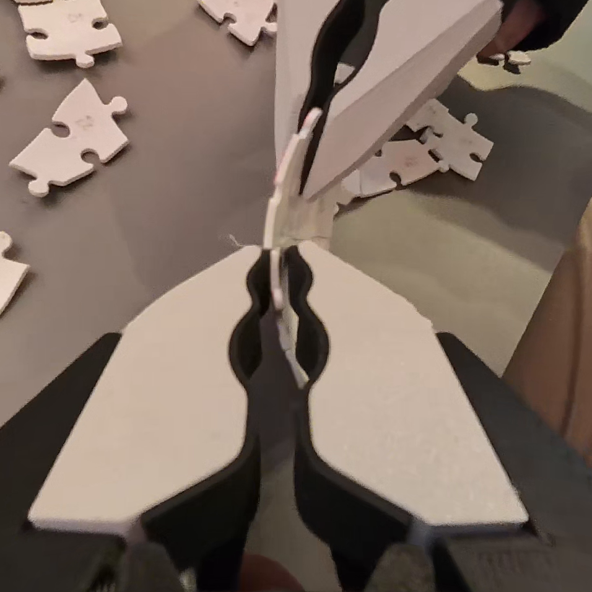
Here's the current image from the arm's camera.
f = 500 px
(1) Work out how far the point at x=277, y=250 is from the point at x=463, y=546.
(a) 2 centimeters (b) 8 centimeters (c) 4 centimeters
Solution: (b)
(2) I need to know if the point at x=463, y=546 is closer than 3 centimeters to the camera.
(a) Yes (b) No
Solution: (b)
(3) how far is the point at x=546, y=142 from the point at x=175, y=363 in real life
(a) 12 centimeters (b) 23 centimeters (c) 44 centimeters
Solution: (b)
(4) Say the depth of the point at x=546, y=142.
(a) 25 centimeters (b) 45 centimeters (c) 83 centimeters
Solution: (a)
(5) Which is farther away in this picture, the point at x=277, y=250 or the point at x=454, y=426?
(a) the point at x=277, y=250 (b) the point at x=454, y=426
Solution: (a)
